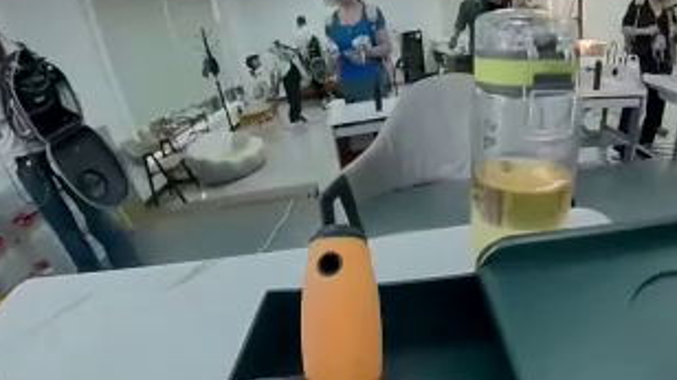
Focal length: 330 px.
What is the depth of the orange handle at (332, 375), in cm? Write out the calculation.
Real size ≈ 2.3 cm
Opposite edges: (306, 375), (381, 375)
Size in pixels = 381 - 306 = 75 px
Distance from the camera = focal length * real size / size in pixels = 330 * 2.3 / 75 = 10.1 cm
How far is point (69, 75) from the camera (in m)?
2.265
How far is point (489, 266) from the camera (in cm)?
14.2
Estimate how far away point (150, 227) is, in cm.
226.3
